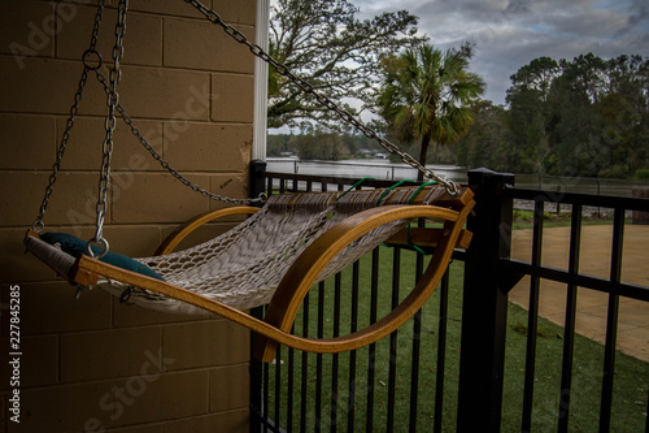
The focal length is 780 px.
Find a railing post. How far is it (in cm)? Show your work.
Position in the image: (486, 304)
Edge pixels: (478, 429), (491, 172)
Span in the image = sqrt((491 - 478)^2 + (429 - 172)^2) = 257 px
Actual span ≈ 71.7 cm
Distance = focal length * actual span / span in the image = 780 * 71.7 / 257 = 217.6 cm
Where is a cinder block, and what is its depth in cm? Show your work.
Position in the image: (122, 144)
Edge pixels: (56, 143), (161, 147)
Span in the image = sqrt((161 - 56)^2 + (147 - 143)^2) = 105 px
Actual span ≈ 40.3 cm
Distance = focal length * actual span / span in the image = 780 * 40.3 / 105 = 299.4 cm
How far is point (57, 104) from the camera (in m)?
2.88
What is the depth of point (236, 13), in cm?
316.3
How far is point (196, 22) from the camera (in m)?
3.09
